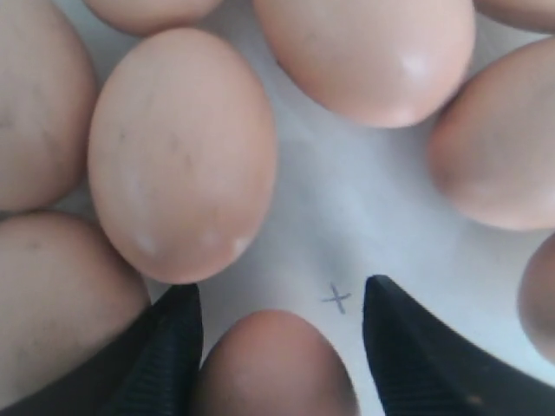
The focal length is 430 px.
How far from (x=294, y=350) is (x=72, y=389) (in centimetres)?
4.4

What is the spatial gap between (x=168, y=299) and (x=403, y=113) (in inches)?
2.69

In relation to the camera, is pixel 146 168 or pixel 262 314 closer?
pixel 146 168

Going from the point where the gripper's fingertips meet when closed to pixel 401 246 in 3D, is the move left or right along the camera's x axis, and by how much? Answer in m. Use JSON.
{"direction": "right", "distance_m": 0.036}

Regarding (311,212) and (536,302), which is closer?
(536,302)

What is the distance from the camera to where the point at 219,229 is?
8.2 centimetres

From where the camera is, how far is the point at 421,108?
0.088 metres

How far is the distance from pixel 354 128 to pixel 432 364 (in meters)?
0.072

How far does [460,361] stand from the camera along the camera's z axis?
0.075 m

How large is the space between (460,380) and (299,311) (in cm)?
6.8

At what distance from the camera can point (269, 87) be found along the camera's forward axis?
0.413 ft

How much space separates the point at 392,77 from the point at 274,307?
0.079 meters

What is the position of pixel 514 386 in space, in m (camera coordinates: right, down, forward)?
(0.037, 0.030, 0.066)

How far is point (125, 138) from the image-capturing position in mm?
85

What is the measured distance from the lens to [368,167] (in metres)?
0.128

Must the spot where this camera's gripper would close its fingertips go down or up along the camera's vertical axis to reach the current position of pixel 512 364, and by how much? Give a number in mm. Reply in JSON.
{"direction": "down", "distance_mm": 20}

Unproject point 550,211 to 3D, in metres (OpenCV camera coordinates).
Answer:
(0.054, 0.004, 0.085)

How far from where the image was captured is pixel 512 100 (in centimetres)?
8.4

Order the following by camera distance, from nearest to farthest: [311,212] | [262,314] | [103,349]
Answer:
[103,349], [262,314], [311,212]

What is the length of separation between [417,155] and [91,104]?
89mm

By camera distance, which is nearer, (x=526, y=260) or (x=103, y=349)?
(x=103, y=349)

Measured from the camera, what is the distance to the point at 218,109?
85 millimetres

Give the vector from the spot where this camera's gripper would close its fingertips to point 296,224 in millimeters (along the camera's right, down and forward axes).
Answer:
(4, -24, 9)

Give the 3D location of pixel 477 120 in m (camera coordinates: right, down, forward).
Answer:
(0.041, -0.014, 0.088)

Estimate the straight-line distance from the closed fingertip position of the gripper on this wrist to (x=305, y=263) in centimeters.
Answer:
1.7

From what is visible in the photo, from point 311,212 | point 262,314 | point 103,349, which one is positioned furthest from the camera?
point 311,212

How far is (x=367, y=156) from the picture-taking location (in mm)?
128
